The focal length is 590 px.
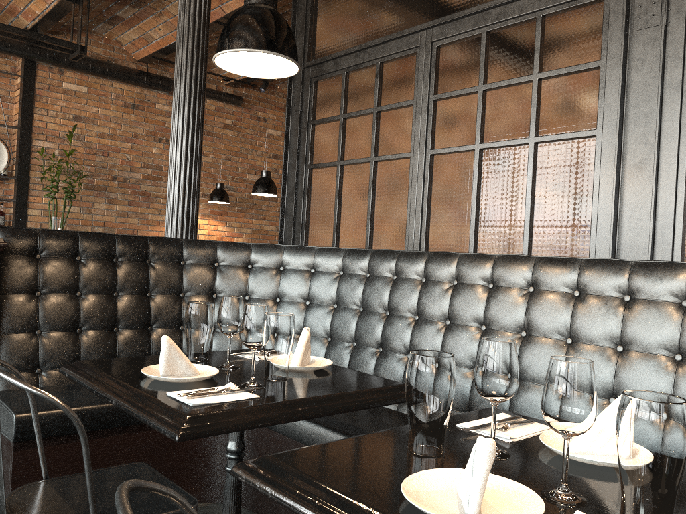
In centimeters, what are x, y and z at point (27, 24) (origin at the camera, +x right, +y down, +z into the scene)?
(-349, -257, 656)

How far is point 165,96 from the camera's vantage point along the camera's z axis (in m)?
7.78

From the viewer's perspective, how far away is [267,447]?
8.49ft

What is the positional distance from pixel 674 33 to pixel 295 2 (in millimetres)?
2702

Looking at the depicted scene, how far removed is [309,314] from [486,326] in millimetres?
1035

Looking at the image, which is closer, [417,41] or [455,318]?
[455,318]

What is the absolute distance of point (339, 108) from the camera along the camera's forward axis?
3892 mm

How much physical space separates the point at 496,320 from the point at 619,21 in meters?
1.38

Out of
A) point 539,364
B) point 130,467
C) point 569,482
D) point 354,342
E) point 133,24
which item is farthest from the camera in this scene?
point 133,24

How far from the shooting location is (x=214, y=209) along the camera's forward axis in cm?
833

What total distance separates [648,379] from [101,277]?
2.40 metres

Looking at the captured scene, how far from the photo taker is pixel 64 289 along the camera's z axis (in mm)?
2791

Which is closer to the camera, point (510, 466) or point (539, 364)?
point (510, 466)

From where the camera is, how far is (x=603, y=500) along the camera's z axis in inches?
40.9

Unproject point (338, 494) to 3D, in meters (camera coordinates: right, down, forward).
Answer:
(-0.01, 0.40, 1.00)

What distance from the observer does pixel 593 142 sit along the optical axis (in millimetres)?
2602

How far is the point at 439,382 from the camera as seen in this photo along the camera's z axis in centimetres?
120

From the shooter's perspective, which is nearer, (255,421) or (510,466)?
(510,466)

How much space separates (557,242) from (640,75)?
0.77 metres

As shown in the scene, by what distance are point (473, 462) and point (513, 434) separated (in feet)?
1.73

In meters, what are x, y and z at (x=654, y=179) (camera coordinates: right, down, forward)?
(1.24, -0.31, 2.37)

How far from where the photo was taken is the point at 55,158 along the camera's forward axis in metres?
6.92

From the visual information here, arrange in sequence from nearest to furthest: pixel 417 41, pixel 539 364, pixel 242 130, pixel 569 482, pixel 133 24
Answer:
pixel 569 482 < pixel 539 364 < pixel 417 41 < pixel 133 24 < pixel 242 130
